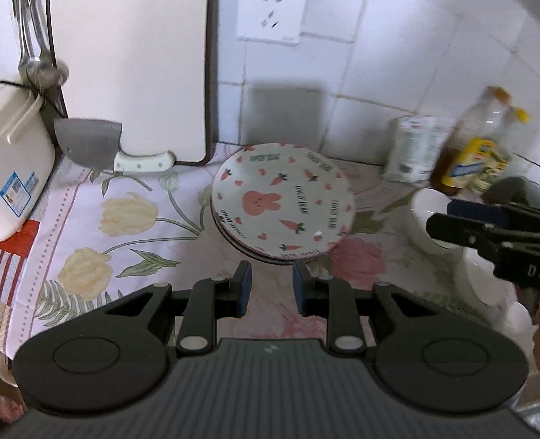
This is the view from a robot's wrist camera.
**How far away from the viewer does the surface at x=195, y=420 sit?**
0.038 m.

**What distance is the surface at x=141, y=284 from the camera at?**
0.314 m.

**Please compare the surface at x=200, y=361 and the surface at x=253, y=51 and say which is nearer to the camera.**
The surface at x=200, y=361.

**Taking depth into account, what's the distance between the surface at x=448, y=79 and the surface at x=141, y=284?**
0.570 m.

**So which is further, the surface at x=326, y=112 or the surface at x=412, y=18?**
The surface at x=326, y=112.

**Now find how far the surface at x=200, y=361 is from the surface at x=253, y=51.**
0.385 m.

